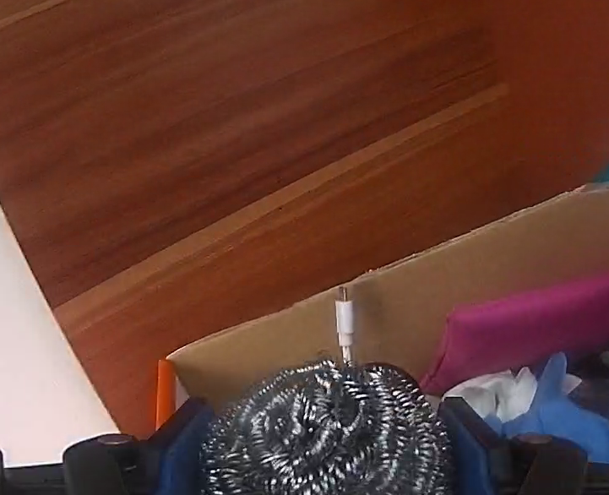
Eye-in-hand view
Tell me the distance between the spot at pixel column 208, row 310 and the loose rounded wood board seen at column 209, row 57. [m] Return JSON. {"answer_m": 0.132}
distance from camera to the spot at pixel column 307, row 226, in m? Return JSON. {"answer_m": 0.352}
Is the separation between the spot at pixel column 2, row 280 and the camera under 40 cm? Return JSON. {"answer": true}
